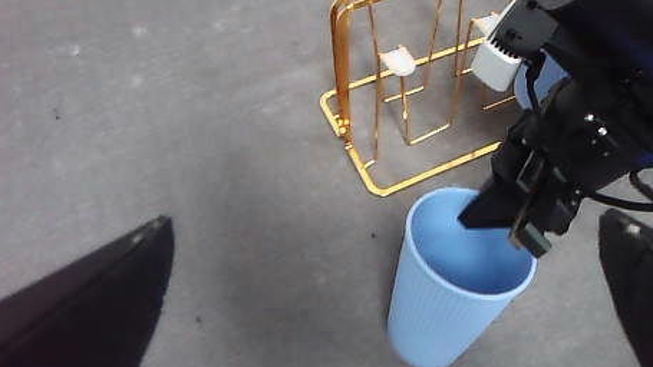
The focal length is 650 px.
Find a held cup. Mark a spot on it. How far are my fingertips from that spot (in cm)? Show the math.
Where the fingertips would meet: at (387, 234), depth ≈ 13.3 cm
Held cup: at (451, 294), depth ≈ 36.6 cm
Ahead = object depth - fingertip depth = 36.6 - 13.3 = 23.3 cm
Right of the fingertips ≈ 3.6 cm
Down from the fingertips ≈ 8.1 cm
Distance = sqrt(ahead^2 + right^2 + down^2) = sqrt(23.3^2 + 3.6^2 + 8.1^2) = 24.9 cm
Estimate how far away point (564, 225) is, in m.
0.37
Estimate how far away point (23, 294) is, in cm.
9.6
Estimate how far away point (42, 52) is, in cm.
66.3
